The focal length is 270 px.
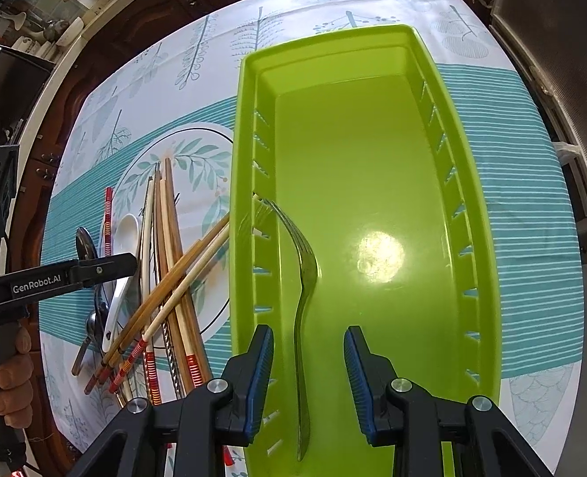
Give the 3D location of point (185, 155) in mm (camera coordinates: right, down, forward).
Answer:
(-96, -76, 221)

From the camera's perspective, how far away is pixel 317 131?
176 millimetres

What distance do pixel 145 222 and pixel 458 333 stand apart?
24.8cm

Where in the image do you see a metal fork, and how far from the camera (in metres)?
[305, 274], 0.157 metres

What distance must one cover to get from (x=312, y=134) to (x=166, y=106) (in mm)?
189

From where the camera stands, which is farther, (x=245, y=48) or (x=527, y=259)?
(x=245, y=48)

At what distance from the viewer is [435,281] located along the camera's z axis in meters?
0.133

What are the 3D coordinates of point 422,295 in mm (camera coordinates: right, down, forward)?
(70, 30, 134)

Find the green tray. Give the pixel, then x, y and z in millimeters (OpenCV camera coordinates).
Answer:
[464, 150], at (76, -43, 102)

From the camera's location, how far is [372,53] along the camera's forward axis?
15.1 centimetres

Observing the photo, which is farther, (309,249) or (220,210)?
(220,210)

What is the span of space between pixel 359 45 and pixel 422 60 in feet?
0.150

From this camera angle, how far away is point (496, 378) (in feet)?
0.255

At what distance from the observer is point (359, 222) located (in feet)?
0.506

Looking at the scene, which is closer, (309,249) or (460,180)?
(460,180)

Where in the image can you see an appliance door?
[583,75]

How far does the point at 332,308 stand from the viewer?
0.149m

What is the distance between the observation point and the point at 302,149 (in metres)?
0.177

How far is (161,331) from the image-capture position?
0.622 ft

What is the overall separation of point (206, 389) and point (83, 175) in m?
0.385
